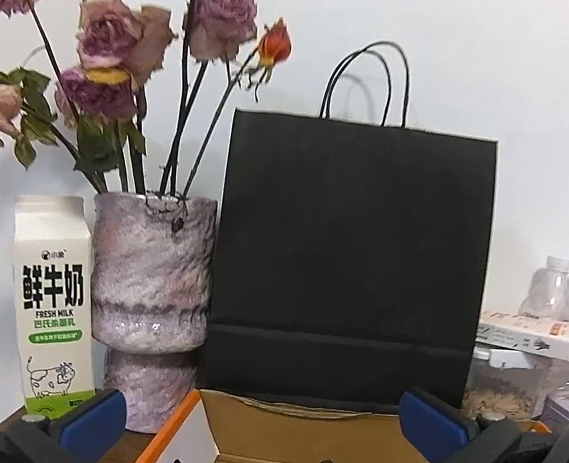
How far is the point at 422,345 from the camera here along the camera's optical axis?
37.1cm

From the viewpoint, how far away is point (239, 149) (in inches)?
15.04

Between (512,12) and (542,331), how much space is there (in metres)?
0.42

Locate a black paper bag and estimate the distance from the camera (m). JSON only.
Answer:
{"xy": [351, 259], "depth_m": 0.377}

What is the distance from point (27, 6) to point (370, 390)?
50.2cm

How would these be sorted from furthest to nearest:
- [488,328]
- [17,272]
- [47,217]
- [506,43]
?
[506,43]
[488,328]
[47,217]
[17,272]

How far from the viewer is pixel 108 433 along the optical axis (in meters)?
0.11

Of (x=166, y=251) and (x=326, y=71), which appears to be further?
(x=326, y=71)

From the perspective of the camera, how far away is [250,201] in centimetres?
38.1

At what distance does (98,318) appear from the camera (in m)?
0.37

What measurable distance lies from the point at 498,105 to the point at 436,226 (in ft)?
0.76

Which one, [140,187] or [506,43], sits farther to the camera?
[506,43]

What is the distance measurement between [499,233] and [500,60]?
226 mm

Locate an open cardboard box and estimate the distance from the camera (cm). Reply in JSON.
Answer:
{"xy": [179, 436], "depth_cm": 28.5}

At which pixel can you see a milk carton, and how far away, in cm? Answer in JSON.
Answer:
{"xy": [53, 306], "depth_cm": 33.8}

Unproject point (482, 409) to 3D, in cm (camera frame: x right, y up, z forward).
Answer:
(20.9, -17.8, 38.3)

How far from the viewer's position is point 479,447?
0.08 meters

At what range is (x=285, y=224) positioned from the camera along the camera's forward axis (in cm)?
38.0

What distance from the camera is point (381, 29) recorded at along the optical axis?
1.569ft

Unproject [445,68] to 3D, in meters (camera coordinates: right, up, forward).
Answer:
(0.198, 0.206, 0.478)
